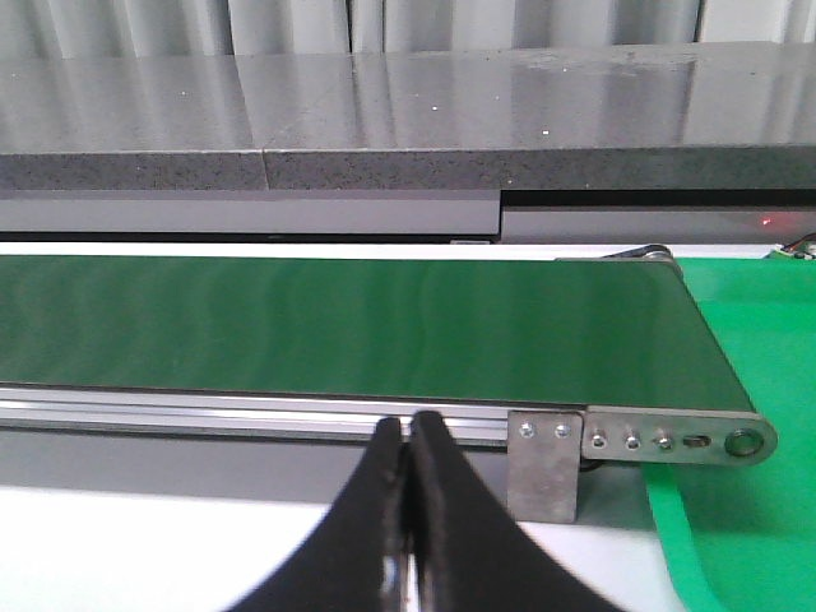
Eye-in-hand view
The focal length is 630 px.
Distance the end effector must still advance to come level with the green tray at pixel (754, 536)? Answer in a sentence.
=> The forward offset of the green tray at pixel (754, 536) from the gripper's fingertips along the gripper's pointing direction is 145 millimeters.
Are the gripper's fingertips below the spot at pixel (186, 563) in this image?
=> No.
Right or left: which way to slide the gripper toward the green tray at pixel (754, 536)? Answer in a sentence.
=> The green tray at pixel (754, 536) is positioned to the gripper's right.
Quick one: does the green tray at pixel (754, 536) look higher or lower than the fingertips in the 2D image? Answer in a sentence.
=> In the 2D image, the green tray at pixel (754, 536) appears lower than the fingertips.
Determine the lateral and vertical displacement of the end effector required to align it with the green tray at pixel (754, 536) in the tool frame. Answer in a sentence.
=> In gripper coordinates, pointing the fingers straight at the green tray at pixel (754, 536) calls for a shift of 163 millimeters right and 144 millimeters down.
